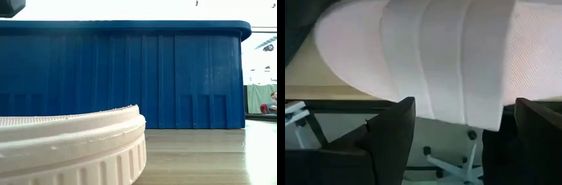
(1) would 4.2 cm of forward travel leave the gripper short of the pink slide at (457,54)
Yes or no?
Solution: No.
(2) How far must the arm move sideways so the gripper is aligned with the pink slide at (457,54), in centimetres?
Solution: left 0.4
